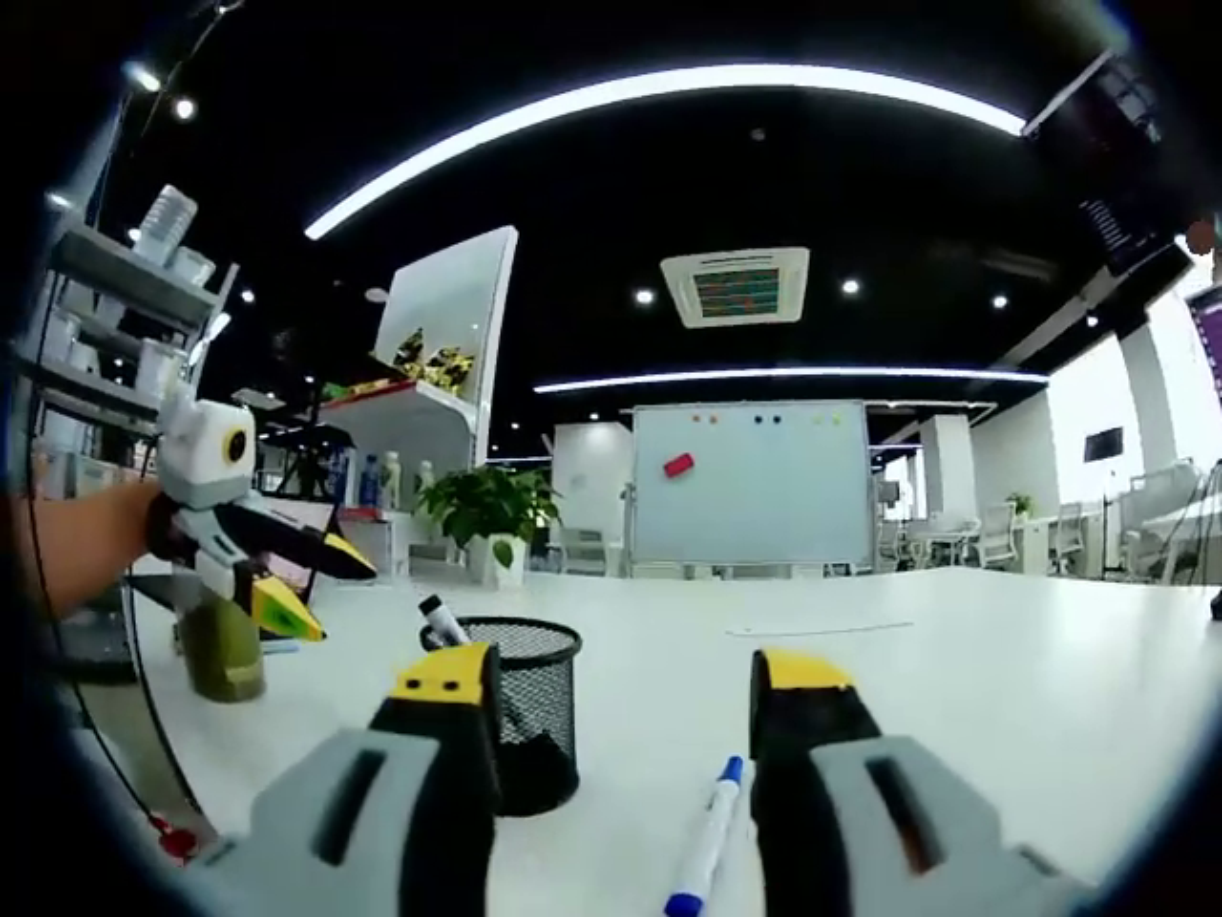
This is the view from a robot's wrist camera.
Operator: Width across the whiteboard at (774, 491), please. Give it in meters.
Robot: about 0.57 meters
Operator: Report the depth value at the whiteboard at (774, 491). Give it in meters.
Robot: about 1.35 meters
